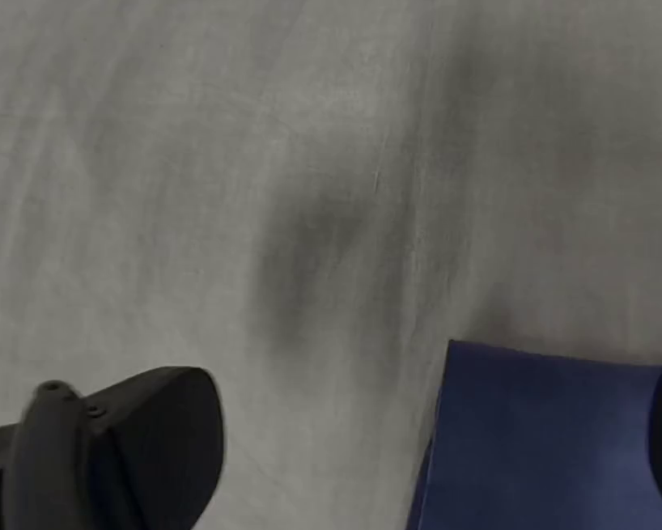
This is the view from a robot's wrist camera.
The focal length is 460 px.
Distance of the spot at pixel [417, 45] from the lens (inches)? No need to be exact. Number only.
6
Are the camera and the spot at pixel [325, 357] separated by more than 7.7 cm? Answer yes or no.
yes
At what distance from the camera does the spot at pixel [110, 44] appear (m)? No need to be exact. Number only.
0.21
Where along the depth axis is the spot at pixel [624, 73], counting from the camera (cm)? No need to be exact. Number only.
13
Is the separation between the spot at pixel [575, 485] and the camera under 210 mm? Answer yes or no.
yes
